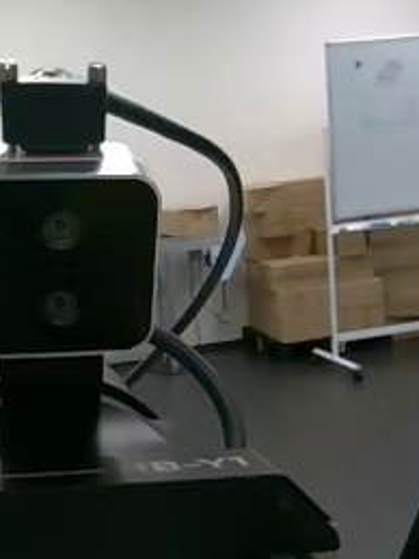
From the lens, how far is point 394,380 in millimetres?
4414

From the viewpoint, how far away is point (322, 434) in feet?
12.05

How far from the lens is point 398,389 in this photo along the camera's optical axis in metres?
4.27

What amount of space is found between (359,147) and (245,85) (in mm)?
963

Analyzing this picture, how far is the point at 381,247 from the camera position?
5.06 m

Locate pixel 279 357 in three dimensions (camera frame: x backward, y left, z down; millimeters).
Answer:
(-5199, -418, 480)

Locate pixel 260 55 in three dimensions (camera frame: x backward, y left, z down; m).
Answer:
(-5.162, -0.275, -1.261)

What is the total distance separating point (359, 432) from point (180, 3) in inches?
106.66

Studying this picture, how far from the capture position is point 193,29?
5.05m

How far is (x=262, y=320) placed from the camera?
17.162 feet

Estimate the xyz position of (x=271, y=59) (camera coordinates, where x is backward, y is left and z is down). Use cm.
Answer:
(-518.0, -33.7, -124.0)

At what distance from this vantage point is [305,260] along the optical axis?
16.335 ft

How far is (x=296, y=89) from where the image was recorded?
17.153 feet

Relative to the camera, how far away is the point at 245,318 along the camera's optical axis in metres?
5.50
